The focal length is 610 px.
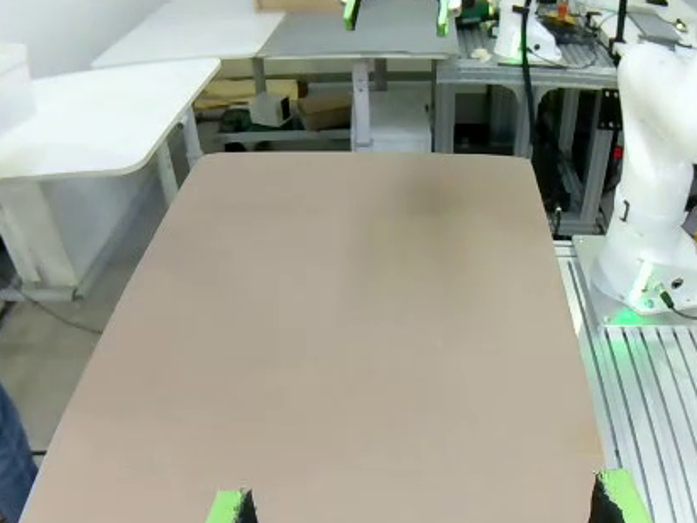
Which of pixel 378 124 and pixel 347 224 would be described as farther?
pixel 378 124

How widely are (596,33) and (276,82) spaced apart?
7.030 ft

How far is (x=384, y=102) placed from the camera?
269.2cm

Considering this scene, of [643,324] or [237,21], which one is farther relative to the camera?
[237,21]

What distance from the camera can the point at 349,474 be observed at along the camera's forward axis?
581 mm

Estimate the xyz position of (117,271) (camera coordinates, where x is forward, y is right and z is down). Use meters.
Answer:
(2.387, -0.943, 0.031)

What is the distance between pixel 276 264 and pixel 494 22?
1.799 meters

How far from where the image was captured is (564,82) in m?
1.922

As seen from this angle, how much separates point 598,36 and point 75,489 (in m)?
2.335

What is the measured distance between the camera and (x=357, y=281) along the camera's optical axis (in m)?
0.814

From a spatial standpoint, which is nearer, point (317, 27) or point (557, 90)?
point (317, 27)

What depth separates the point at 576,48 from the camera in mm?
2072

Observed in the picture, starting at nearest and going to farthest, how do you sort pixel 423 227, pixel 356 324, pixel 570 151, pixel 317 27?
pixel 356 324 → pixel 423 227 → pixel 317 27 → pixel 570 151

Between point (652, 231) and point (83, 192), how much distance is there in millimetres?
2097

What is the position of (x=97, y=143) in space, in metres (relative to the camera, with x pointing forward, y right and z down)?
(1.248, -0.546, -0.265)

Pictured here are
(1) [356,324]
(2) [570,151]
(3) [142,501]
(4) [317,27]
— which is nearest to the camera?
(3) [142,501]

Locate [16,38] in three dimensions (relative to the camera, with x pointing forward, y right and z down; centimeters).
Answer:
(180.3, -113.8, -78.7)

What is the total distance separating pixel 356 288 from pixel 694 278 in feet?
1.927

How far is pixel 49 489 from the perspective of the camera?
1.873ft

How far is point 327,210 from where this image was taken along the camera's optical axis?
955 millimetres

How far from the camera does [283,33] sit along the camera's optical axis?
2.075 metres

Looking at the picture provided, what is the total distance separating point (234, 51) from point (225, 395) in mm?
1548

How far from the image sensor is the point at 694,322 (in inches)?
35.99
